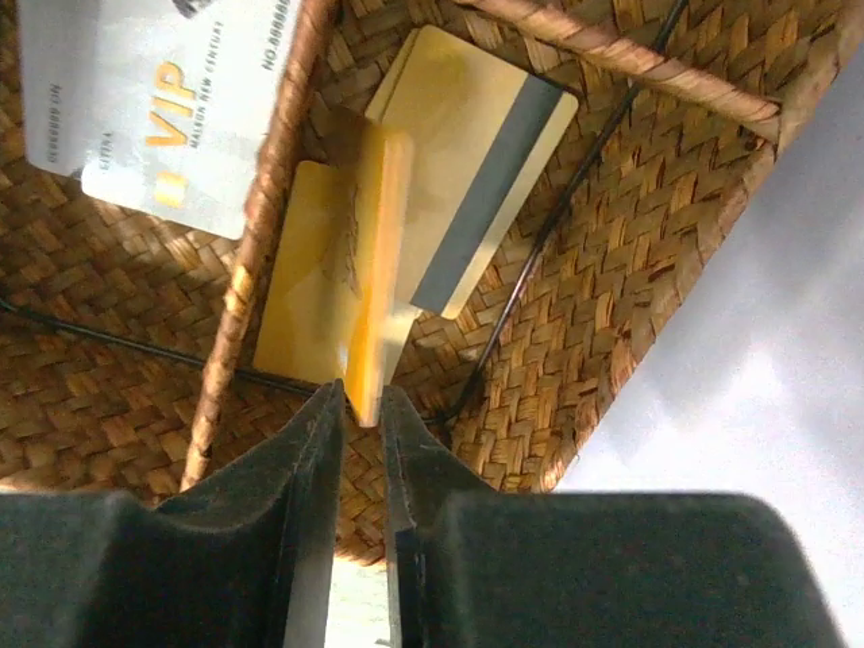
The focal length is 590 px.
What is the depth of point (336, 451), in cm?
12.6
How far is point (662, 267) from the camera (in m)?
0.137
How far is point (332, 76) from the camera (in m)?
0.178
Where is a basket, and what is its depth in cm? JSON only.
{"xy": [33, 357], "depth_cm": 20.2}
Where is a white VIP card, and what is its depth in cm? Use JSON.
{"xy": [51, 115], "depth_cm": 18.2}
